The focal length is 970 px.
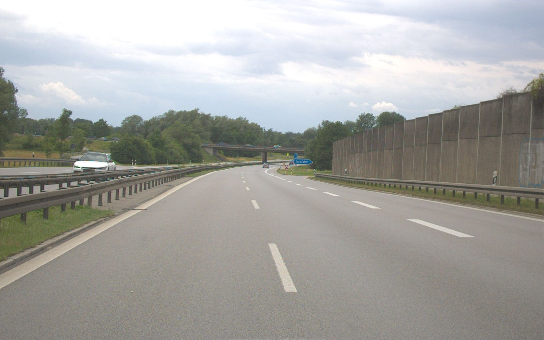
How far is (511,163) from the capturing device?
132ft

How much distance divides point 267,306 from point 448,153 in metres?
44.3

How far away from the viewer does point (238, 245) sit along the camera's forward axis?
17.1 m

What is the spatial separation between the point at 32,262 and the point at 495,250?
7.91 meters

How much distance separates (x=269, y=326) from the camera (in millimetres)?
9009

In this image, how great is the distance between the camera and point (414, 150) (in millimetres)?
63882

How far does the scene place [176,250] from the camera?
633 inches

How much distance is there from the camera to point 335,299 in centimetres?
1065

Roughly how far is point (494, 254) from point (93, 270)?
6.88 meters

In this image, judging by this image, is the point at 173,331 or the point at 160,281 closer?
the point at 173,331

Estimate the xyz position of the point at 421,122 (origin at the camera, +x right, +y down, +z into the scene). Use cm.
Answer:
(963, -279, 6195)

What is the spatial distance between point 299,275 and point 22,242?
487 centimetres

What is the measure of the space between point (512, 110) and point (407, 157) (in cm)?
2548

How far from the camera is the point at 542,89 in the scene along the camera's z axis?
3511cm

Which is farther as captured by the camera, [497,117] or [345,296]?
[497,117]

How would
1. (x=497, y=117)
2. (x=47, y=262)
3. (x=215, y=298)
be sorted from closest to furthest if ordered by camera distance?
1. (x=215, y=298)
2. (x=47, y=262)
3. (x=497, y=117)

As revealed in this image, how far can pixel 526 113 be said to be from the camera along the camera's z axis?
38.7 meters

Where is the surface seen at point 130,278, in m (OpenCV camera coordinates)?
(-1.78, 1.40, 12.30)

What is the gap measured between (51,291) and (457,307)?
14.9 feet

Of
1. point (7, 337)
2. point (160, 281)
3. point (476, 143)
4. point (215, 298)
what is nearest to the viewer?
point (7, 337)

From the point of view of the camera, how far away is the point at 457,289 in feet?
38.4

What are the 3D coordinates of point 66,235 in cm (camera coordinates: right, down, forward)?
(-363, 122, 1729)

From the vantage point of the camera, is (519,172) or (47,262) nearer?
(47,262)
